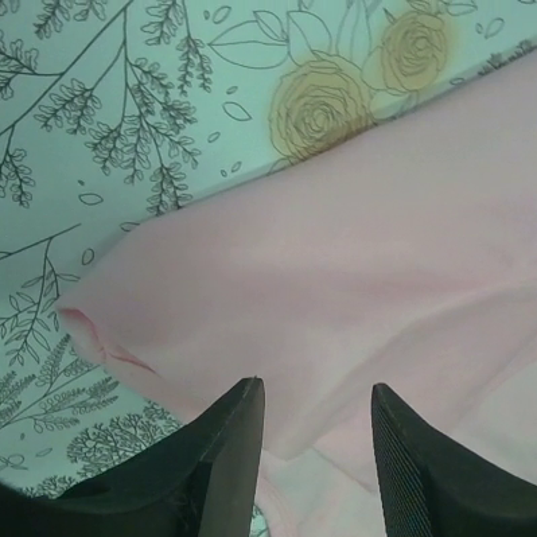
Would the pink cloth seen at <526, 255> remain out ahead of the end effector after it moves 0.16 metres forward? Return JSON.
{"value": false}

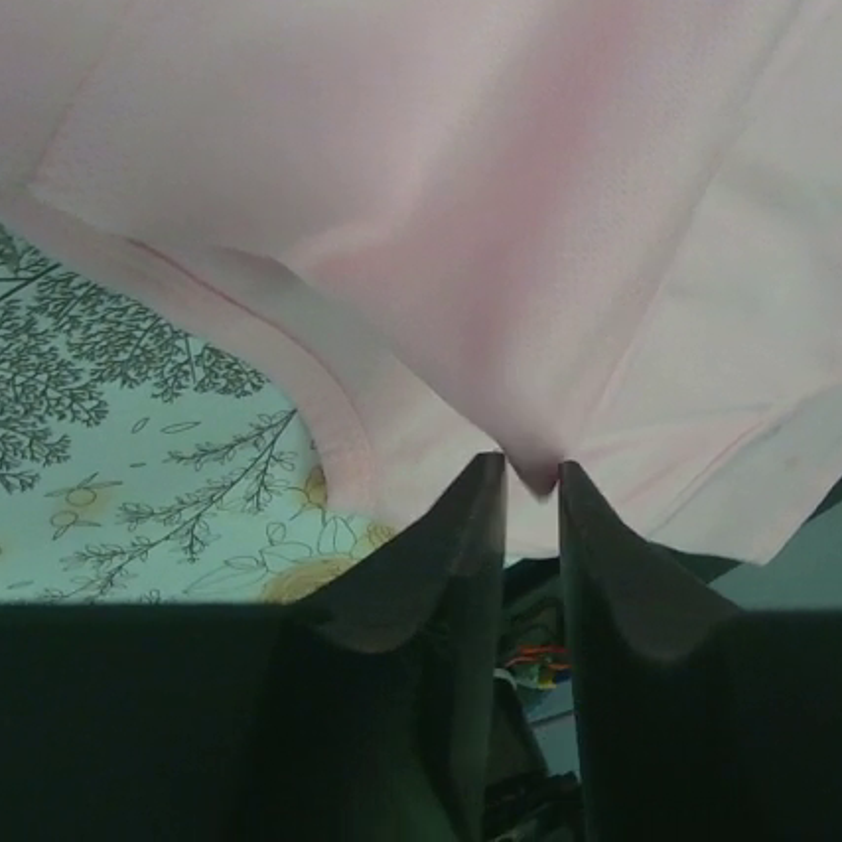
Would the pink cloth seen at <637, 186> remain out ahead of the end effector after it moves 0.024 metres forward? Return JSON.
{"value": true}

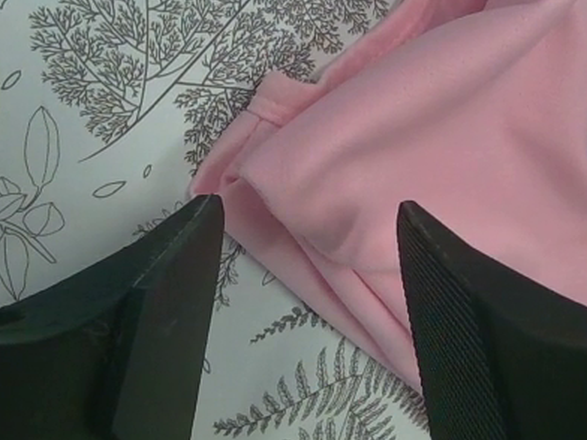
Would the pink cloth seen at <553, 93> remain out ahead of the end effector after it moves 0.12 metres forward? Return JSON.
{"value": false}

